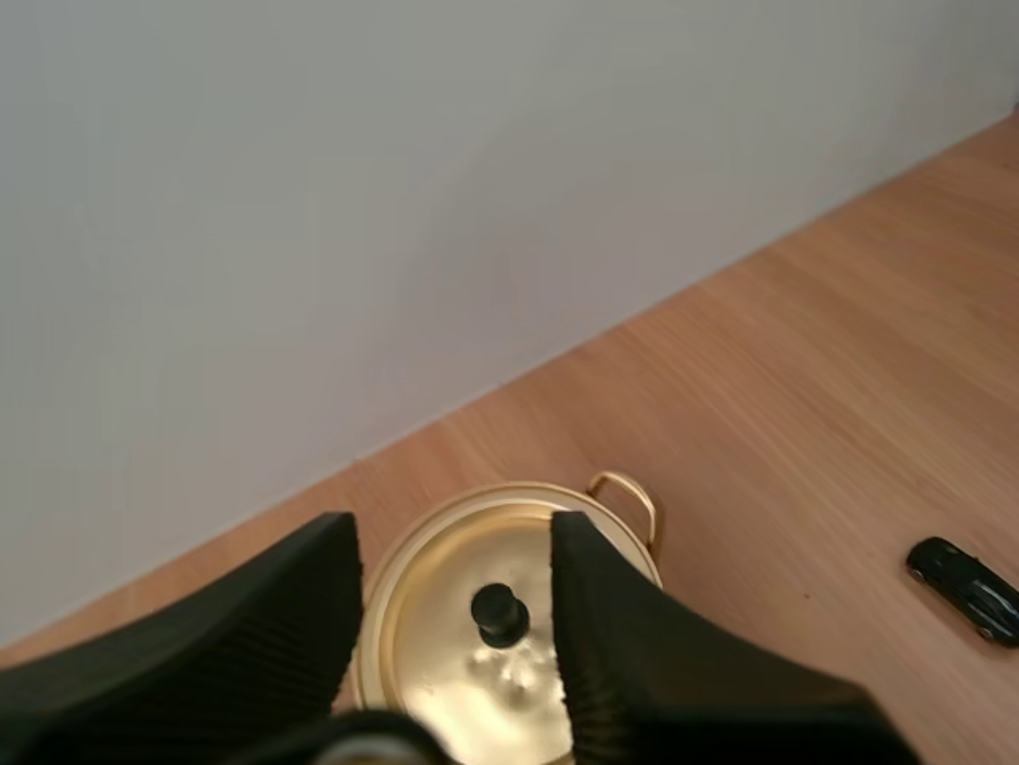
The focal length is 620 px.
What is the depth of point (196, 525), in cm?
47.6
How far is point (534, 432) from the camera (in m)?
0.496
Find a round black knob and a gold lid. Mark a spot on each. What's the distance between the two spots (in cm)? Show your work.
Round black knob: at (500, 617), depth: about 30.4 cm
Gold lid: at (489, 702), depth: about 30.4 cm
Offset in the image plane: about 4.2 cm
Depth offset = 30.4 - 30.4 = 0.0 cm
Total distance = sqrt(offset in the image plane^2 + depth offset^2) = sqrt(4.2^2 + 0.0^2) = 4.2 cm
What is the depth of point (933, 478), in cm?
40.5
